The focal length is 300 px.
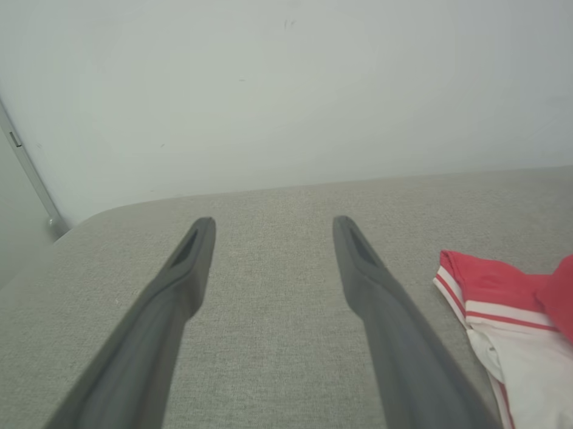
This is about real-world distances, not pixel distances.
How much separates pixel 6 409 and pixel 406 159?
728 millimetres

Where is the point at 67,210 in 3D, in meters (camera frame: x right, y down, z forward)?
(-0.597, -0.011, 0.803)

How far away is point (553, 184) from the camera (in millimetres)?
406

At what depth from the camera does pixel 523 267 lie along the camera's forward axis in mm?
272

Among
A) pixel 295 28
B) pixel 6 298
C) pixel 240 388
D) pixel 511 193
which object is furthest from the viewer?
pixel 295 28

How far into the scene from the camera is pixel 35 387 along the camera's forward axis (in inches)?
9.12

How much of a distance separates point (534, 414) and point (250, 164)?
629 mm

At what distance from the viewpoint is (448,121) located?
63.3 centimetres

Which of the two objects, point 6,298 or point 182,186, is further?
point 182,186

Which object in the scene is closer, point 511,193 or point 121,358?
point 121,358

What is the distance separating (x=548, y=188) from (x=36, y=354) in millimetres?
616

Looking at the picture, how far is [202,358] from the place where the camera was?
0.772 feet

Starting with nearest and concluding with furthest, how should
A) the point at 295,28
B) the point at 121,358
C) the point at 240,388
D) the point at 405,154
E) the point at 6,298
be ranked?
the point at 121,358
the point at 240,388
the point at 6,298
the point at 295,28
the point at 405,154

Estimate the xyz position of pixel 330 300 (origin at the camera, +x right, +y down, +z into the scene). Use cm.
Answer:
(3.9, 7.7, 27.0)

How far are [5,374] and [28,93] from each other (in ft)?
2.156

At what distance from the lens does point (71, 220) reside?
81.9 centimetres

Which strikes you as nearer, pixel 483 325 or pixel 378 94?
pixel 483 325

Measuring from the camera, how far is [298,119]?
0.644 meters

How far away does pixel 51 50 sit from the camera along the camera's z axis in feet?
1.928

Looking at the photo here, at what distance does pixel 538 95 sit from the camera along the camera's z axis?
598mm

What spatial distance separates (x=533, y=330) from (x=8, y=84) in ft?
3.179

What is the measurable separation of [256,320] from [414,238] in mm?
191

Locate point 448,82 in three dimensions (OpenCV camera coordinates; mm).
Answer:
(331, -269, 593)
